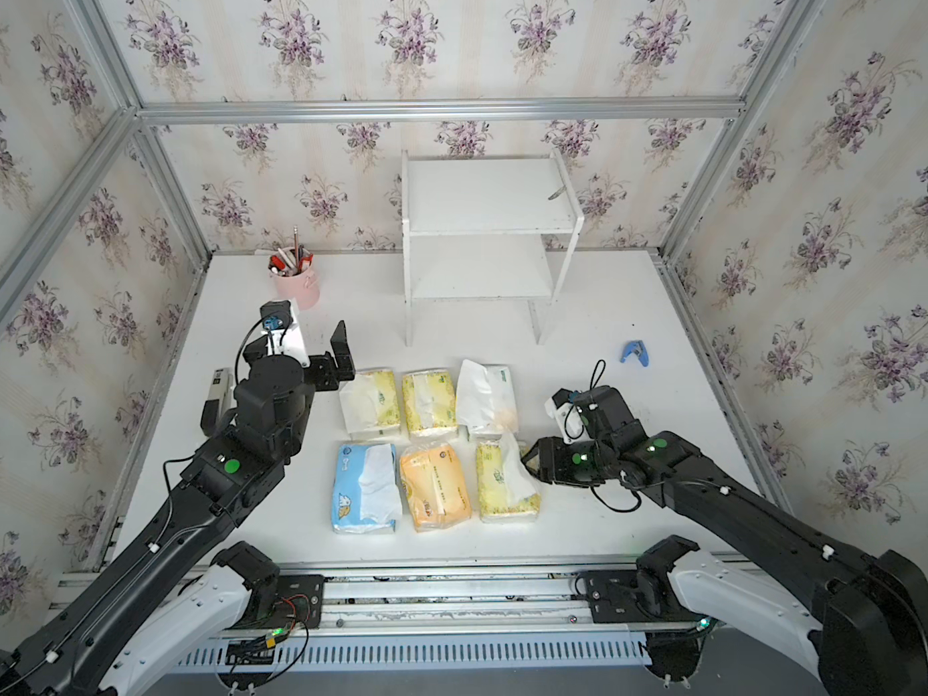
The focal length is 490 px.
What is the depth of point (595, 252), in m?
1.249
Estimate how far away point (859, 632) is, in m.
0.392
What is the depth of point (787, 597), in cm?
51.7
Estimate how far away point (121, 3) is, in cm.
82.0
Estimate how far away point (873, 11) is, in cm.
73.8
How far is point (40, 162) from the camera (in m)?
0.747
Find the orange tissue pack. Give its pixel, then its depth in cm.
(433, 476), 84.1 cm
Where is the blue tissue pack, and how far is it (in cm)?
(366, 492), 79.3 cm
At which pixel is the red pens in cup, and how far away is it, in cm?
(287, 262), 107.1 cm
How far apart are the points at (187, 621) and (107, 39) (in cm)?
90.4
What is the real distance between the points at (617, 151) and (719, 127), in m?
0.200
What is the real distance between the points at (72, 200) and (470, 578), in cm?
86.0
